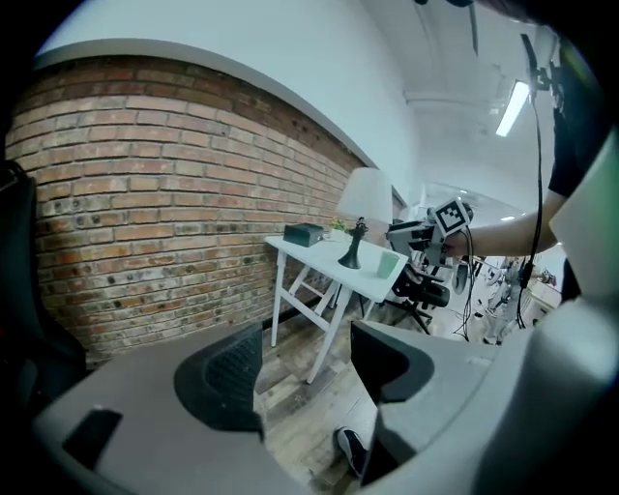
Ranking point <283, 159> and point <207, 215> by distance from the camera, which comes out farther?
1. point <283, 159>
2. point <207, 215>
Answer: 1
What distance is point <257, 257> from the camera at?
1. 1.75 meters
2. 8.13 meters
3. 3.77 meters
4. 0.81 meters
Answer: 4
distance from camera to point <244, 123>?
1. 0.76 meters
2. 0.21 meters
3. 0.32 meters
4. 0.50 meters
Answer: 4
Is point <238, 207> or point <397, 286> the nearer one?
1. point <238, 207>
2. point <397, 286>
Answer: 1
